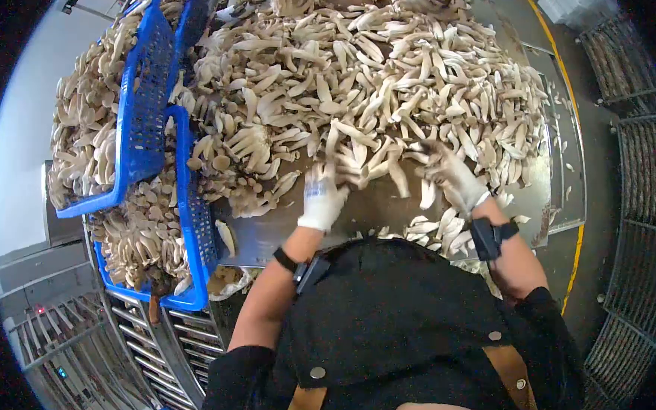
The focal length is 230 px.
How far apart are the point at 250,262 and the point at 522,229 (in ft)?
2.54

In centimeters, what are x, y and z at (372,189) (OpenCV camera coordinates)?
(10.4, -3.7, 53.4)

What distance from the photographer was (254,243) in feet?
1.90

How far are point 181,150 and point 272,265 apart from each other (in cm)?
30.8

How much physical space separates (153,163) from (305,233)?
14.36 inches

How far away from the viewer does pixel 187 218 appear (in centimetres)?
40.7

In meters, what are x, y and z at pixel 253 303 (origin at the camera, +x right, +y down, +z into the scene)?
(-0.115, 0.150, 0.315)

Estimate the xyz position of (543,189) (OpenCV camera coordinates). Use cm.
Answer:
(62.8, -5.1, 45.0)

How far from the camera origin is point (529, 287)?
0.25m

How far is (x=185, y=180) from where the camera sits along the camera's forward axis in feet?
1.34

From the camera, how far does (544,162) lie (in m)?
0.44

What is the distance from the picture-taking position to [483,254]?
0.28 metres

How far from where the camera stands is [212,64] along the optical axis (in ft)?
1.41

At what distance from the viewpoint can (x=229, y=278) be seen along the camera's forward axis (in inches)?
45.97

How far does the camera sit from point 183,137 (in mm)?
406

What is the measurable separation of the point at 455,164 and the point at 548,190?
1.471 feet
